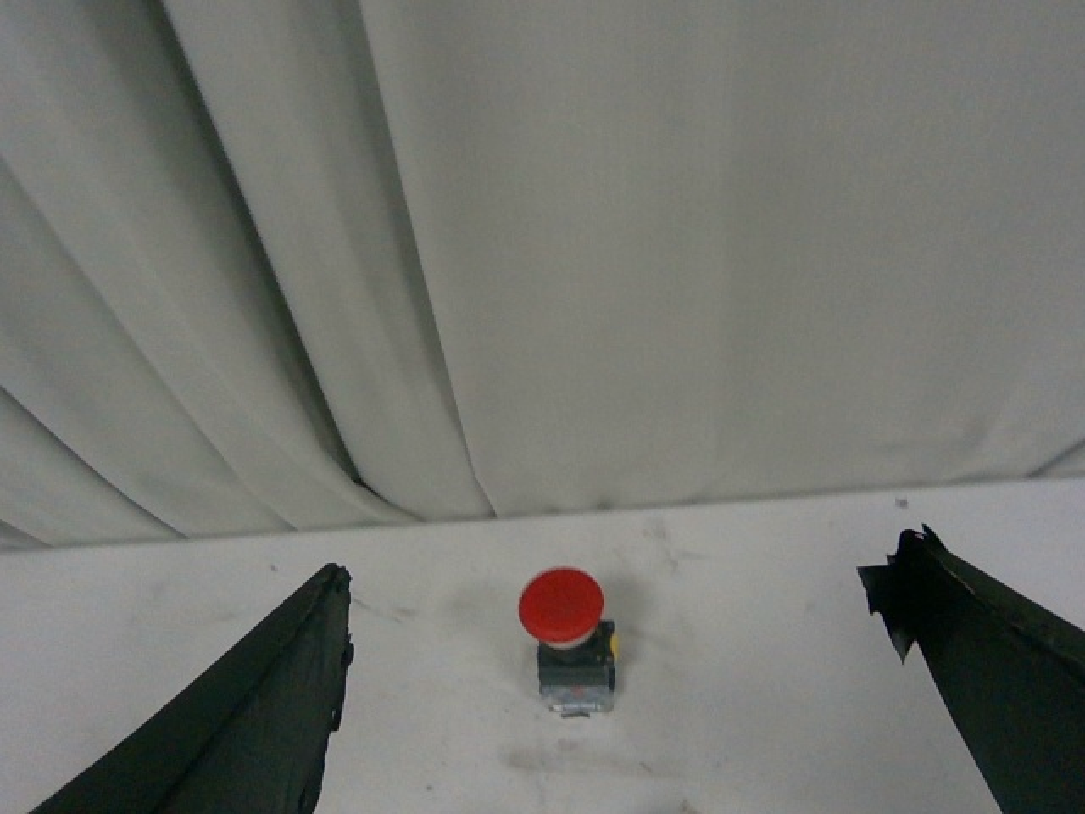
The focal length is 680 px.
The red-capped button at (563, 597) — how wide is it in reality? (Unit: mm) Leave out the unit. 36
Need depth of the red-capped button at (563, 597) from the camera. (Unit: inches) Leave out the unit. 11.6
